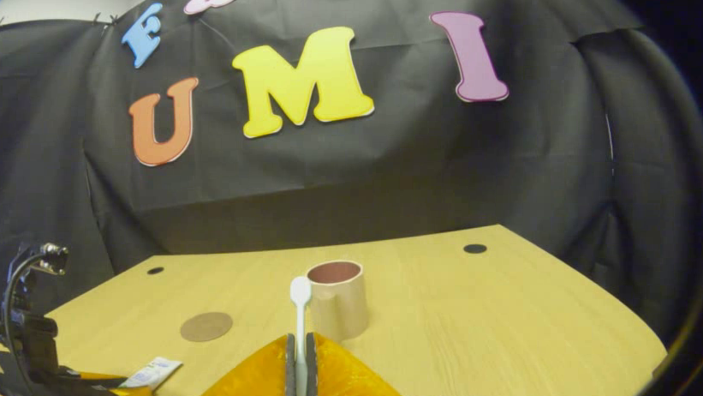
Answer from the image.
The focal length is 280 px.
Tell me the distance from the camera to the spot at (189, 261). A rough figure will do.
=> 64 centimeters
Depth reading at the spot at (476, 179)? A rough figure will do.
=> 65 centimeters
whats closer to the camera the spot at (150, 345) or the spot at (282, 77)
=> The spot at (150, 345)
How far is the spot at (388, 231) away from the spot at (246, 61)? A rough figure will do.
=> 67 centimeters
